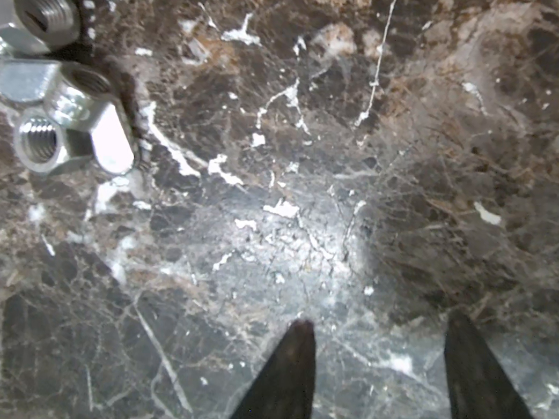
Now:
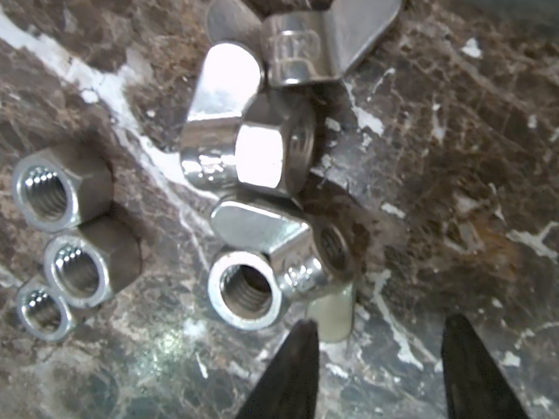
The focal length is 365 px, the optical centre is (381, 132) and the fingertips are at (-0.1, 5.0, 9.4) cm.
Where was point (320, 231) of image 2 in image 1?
[74, 67]
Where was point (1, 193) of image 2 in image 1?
out of view
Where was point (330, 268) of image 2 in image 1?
[86, 90]
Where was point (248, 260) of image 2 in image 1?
[34, 113]
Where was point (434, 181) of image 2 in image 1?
[163, 17]
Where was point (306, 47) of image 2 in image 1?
out of view
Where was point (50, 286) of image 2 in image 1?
out of view
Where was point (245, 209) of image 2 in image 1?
[14, 63]
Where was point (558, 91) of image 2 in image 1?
out of view
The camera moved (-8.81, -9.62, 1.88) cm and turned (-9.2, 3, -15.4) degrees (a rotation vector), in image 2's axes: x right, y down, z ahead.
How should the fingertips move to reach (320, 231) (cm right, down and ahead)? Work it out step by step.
Same point in image 1: (74, 67)
Lens distortion: small
Without the rotation = (74, 67) rotated by (9.2, -3, 15.4) degrees = (59, -93)
Disparity in y = -93 − 231 = -324 px
Pixels from centre = -93 − 132 = -225 px
Depth = (focal length × move down − pixels from centre × move ahead) ÷ disparity = (365 × (-9.62) − (-225) × 1.88) ÷ (-324) = (-3511.3 − (-423)) ÷ (-324) = -3088.3 ÷ (-324) = 9.5 cm
Right of the camera ≈ -1.6 cm
Down from the camera ≈ 2.4 cm
From the fingertips = (right, down, depth) − fingertips = (-1.6, 2.4, 9.5) − (-0.1, 5.0, 9.4) = (-1.5, -2.6, 0.1) cm
Would closing now pinch that exact spot? no
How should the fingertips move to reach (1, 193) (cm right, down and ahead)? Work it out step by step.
Same point in image 1: out of view, so can't triangulate
Depth ≈ 12.8 cm
Right of the camera ≈ -13.4 cm
Down from the camera ≈ 2.0 cm
From the fingertips = (right, down, depth) − fingertips = (-13.4, 2.0, 12.8) − (-0.1, 5.0, 9.4) = (-13.3, -3.0, 3.4) cm
Would closing now pinch that exact spot? no
